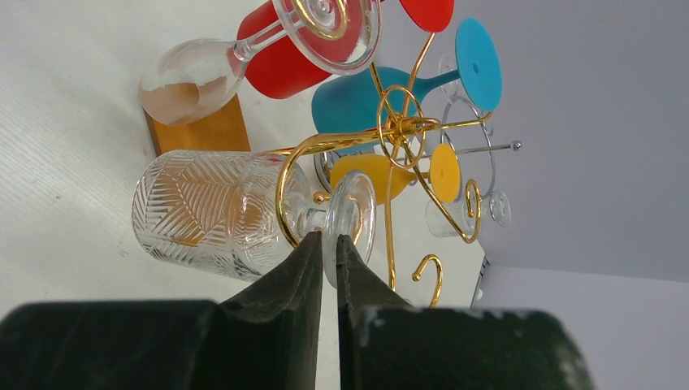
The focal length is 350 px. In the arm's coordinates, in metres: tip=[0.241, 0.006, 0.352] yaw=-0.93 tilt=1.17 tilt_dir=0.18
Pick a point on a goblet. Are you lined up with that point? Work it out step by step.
Goblet: pixel (204, 219)
Where the gripper would land if it went straight down: (114, 231)
Error right in the image: about -0.028 m, ignoring height (the point only appears right of the landing spot because of the viewpoint)
Error up in the image: about 0.008 m
Image right, in the arm's axes = (cos(yaw), sin(yaw)) = (cos(-0.93), sin(-0.93)) = (0.598, -0.802)
Image up, in the arm's axes = (-sin(yaw), cos(yaw)) = (0.802, 0.598)
Move = error right * image right + error up * image up = -0.028 * (0.598, -0.802) + 0.008 * (0.802, 0.598) = (-0.010, 0.027) m
Target = tip + move = (0.241, 0.006) + (-0.010, 0.027) = (0.231, 0.033) m
Length of the move = sqrt((-0.010)^2 + 0.027^2) = 0.029 m
Lined up (within 0.02 m)? 0.029 >= 0.02, so no
